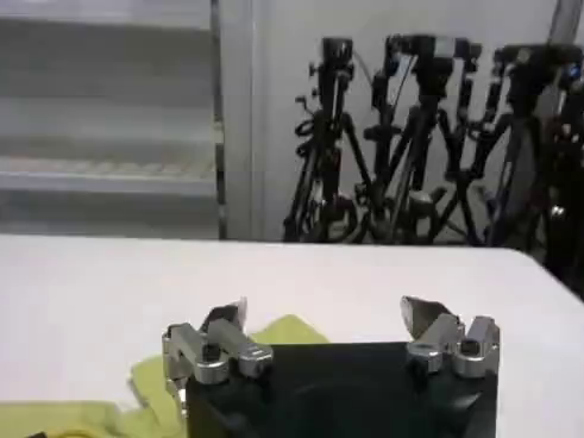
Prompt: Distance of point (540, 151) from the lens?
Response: ~99.9 centimetres

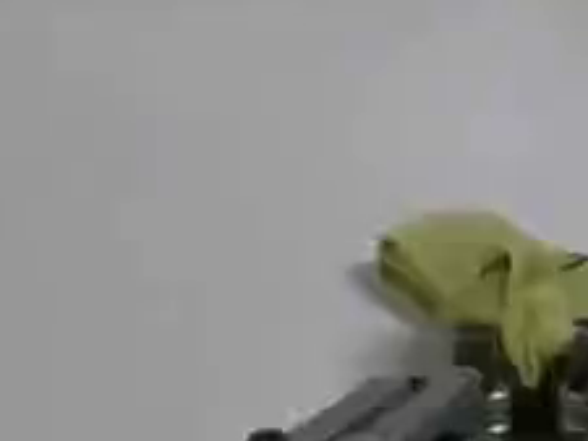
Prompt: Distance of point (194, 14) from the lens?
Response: ~35.0 centimetres

